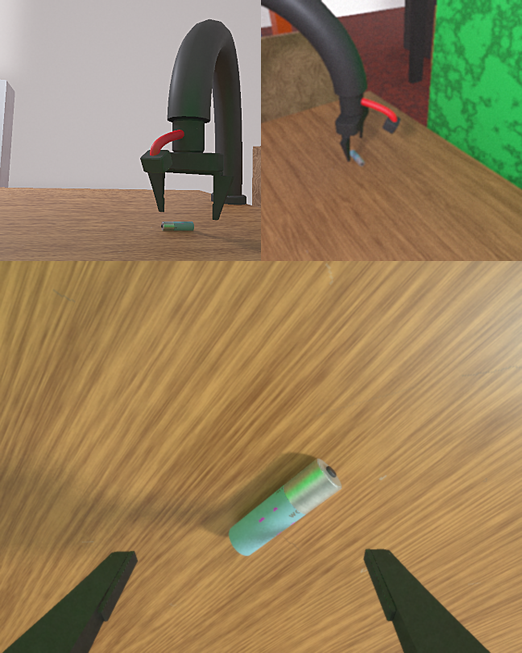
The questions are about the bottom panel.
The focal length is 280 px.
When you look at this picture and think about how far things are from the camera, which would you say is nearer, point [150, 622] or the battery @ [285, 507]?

the battery @ [285, 507]

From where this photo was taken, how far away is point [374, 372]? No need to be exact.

approximately 93 millimeters

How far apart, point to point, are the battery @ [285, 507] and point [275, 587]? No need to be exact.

approximately 65 millimeters

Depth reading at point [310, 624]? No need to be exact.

approximately 162 millimeters

